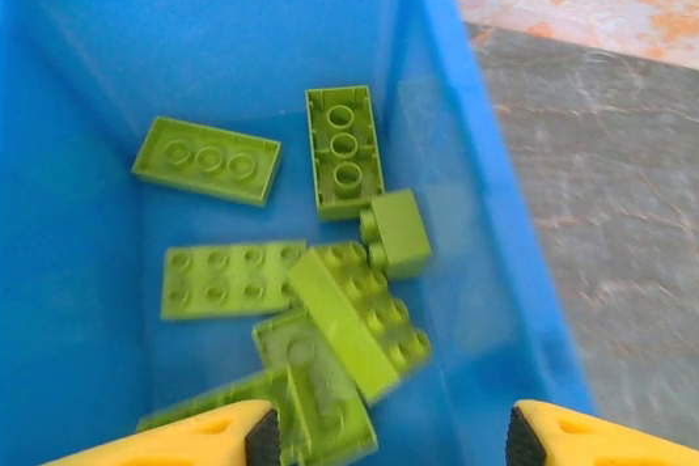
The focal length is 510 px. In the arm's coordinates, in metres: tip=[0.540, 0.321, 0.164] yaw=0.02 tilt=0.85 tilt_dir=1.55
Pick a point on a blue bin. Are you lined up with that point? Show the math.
Blue bin: at (109, 25)
Spot straight below the gripper: (377, 436)
Gap right in the picture ≈ -0.108 m
Gap up in the picture ≈ 0.145 m
Picture right, in the arm's axes = (cos(yaw), sin(yaw)) = (cos(0.02), sin(0.02)) = (1.000, 0.020)
Picture up, in the arm's axes = (-sin(yaw), cos(yaw)) = (-0.020, 1.000)
Move = gap right × picture right + gap up × picture up = -0.108 × (1.000, 0.020) + 0.145 × (-0.020, 1.000) = (-0.111, 0.143) m
New position = tip + move = (0.540, 0.321) + (-0.111, 0.143) = (0.429, 0.464) m
Distance to move = √((-0.111)² + 0.143²) = 0.181 m
Lined up (within 0.02 m)? 0.181 ≥ 0.02, so no
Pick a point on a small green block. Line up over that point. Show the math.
Small green block: at (194, 157)
Spot straight below the gripper: (377, 436)
Gap right in the picture ≈ -0.091 m
Gap up in the picture ≈ 0.124 m
Picture right, in the arm's axes = (cos(yaw), sin(yaw)) = (cos(0.02), sin(0.02)) = (1.000, 0.020)
Picture up, in the arm's axes = (-sin(yaw), cos(yaw)) = (-0.020, 1.000)
Move = gap right × picture right + gap up × picture up = -0.091 × (1.000, 0.020) + 0.124 × (-0.020, 1.000) = (-0.093, 0.122) m
New position = tip + move = (0.540, 0.321) + (-0.093, 0.122) = (0.447, 0.443) m
Distance to move = √((-0.093)² + 0.122²) = 0.153 m
Lined up to begin with (within 0.02 m)? 0.153 ≥ 0.02, so no
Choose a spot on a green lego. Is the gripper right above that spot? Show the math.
Green lego: at (342, 130)
Spot straight below the gripper: (377, 436)
Gap right in the picture ≈ -0.019 m
Gap up in the picture ≈ 0.136 m
Picture right, in the arm's axes = (cos(yaw), sin(yaw)) = (cos(0.02), sin(0.02)) = (1.000, 0.020)
Picture up, in the arm's axes = (-sin(yaw), cos(yaw)) = (-0.020, 1.000)
Move = gap right × picture right + gap up × picture up = -0.019 × (1.000, 0.020) + 0.136 × (-0.020, 1.000) = (-0.022, 0.136) m
New position = tip + move = (0.540, 0.321) + (-0.022, 0.136) = (0.518, 0.457) m
Distance to move = √((-0.022)² + 0.136²) = 0.138 m
Lined up (within 0.02 m)? 0.138 ≥ 0.02, so no
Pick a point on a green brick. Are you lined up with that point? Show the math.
Green brick: at (220, 280)
Spot straight below the gripper: (377, 436)
Gap right in the picture ≈ -0.071 m
Gap up in the picture ≈ 0.063 m
Picture right, in the arm's axes = (cos(yaw), sin(yaw)) = (cos(0.02), sin(0.02)) = (1.000, 0.020)
Picture up, in the arm's axes = (-sin(yaw), cos(yaw)) = (-0.020, 1.000)
Move = gap right × picture right + gap up × picture up = -0.071 × (1.000, 0.020) + 0.063 × (-0.020, 1.000) = (-0.072, 0.062) m
New position = tip + move = (0.540, 0.321) + (-0.072, 0.062) = (0.468, 0.383) m
Distance to move = √((-0.072)² + 0.062²) = 0.095 m
Lined up (within 0.02 m)? 0.095 ≥ 0.02, so no
